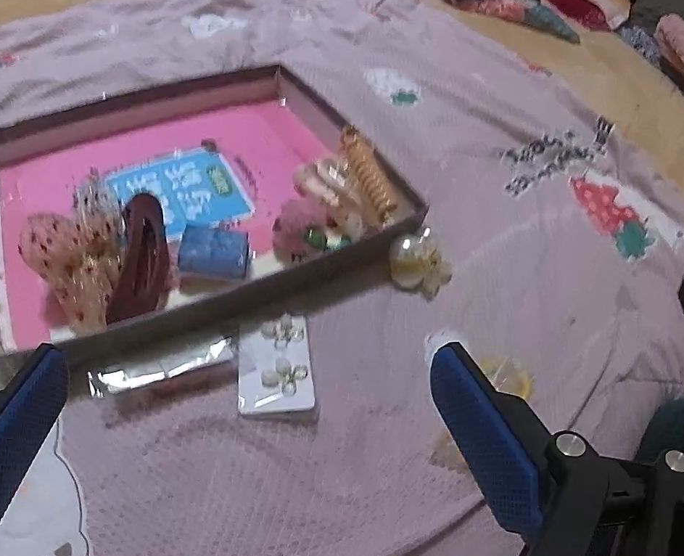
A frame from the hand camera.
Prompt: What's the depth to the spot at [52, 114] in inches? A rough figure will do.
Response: The camera sees the spot at [52, 114] at a depth of 12 in.

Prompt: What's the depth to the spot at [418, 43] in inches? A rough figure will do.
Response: The camera sees the spot at [418, 43] at a depth of 22 in.

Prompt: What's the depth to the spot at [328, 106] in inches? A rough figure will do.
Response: The camera sees the spot at [328, 106] at a depth of 15 in.

